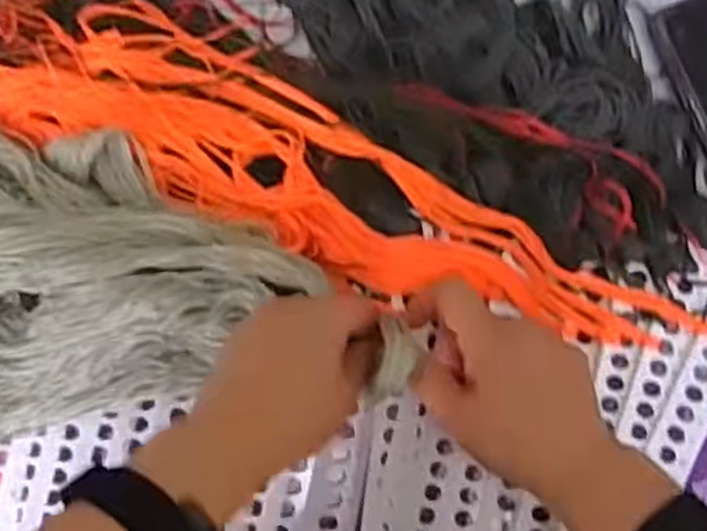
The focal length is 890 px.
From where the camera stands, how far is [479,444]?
453mm

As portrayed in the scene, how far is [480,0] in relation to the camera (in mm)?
543

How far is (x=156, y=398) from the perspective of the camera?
1.795 ft

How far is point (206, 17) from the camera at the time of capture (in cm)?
55.6

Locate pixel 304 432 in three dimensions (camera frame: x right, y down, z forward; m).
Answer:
(-0.023, 0.082, 0.449)

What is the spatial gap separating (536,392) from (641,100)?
0.700 feet

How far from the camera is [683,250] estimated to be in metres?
0.53

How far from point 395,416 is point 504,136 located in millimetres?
184

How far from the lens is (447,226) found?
1.771 ft

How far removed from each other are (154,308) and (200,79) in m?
0.14

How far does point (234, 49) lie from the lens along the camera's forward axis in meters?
0.56

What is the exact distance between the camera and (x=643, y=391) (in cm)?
52.8

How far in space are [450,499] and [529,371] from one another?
110mm

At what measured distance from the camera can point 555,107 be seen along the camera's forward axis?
0.55m

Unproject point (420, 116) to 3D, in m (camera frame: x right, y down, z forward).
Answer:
(0.044, -0.093, 0.548)

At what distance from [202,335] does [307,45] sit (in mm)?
198

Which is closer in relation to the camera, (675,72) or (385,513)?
(385,513)

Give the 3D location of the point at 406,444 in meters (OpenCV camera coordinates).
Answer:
(0.033, 0.104, 0.525)

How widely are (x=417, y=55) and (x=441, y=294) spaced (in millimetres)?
163
